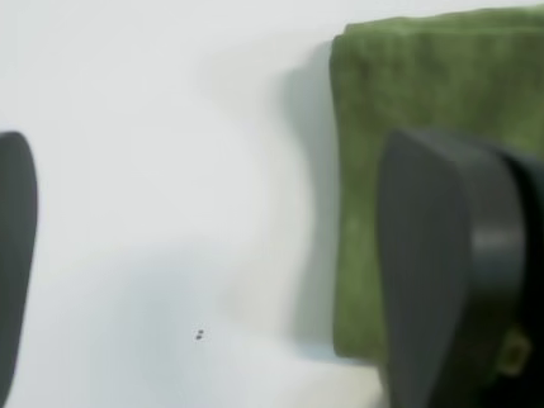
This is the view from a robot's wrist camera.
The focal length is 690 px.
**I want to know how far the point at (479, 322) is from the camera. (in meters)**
about 0.080 meters

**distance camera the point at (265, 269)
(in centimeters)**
about 19.4 centimeters

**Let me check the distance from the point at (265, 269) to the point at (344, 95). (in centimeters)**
about 5.2 centimeters

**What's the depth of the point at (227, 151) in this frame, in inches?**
about 7.9 inches

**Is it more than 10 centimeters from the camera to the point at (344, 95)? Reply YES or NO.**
YES

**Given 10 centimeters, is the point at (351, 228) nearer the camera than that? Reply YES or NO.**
NO

